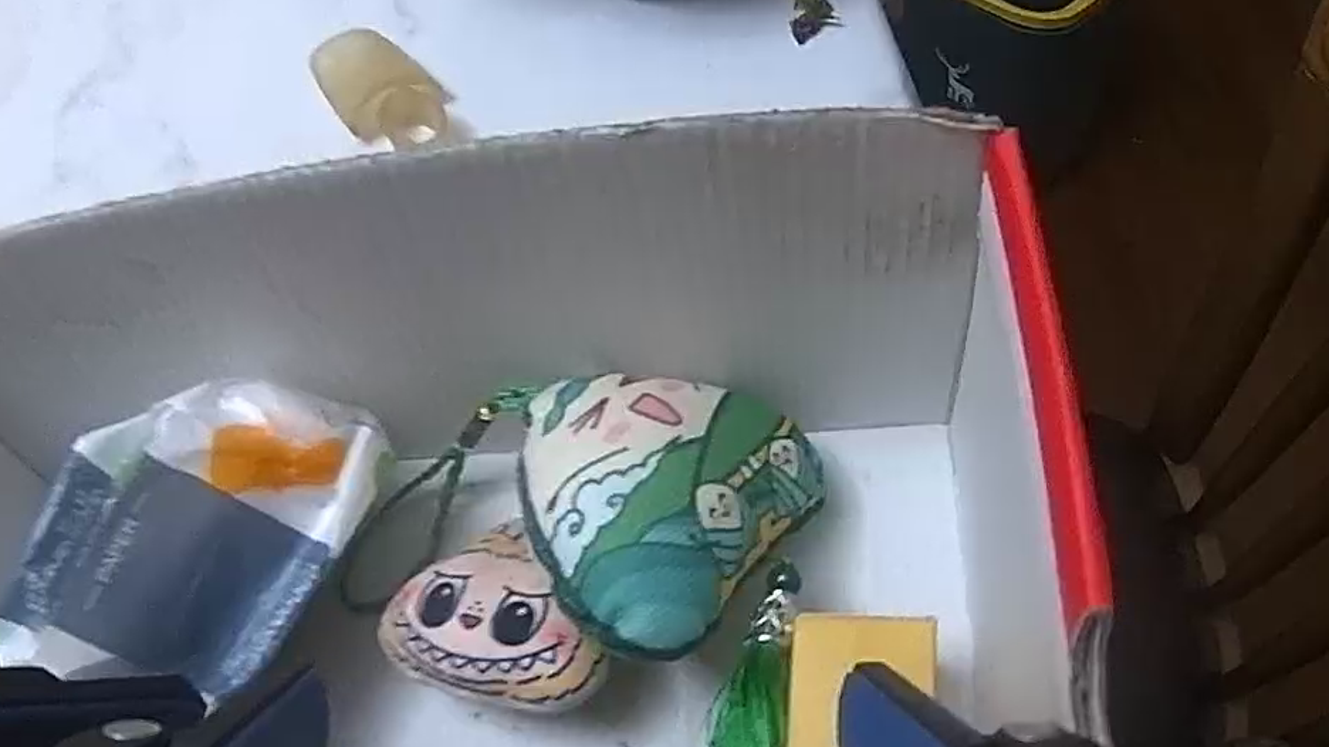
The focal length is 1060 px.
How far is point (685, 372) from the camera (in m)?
0.249
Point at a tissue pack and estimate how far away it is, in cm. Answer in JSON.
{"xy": [202, 533], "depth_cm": 23.0}
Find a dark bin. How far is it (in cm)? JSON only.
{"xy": [1018, 14], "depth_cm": 99.3}
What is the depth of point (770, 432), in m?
0.238
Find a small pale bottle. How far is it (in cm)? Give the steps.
Location: (379, 85)
Endpoints: (350, 136), (422, 64)
Span in pixels = sqrt((422 - 350)^2 + (136 - 64)^2) = 102 px
True span: about 3.7 cm
Depth = focal length * true span / span in pixels = 1060 * 3.7 / 102 = 38.5 cm
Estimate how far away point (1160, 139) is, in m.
1.219
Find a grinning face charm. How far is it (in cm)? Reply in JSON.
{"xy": [493, 625], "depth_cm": 22.9}
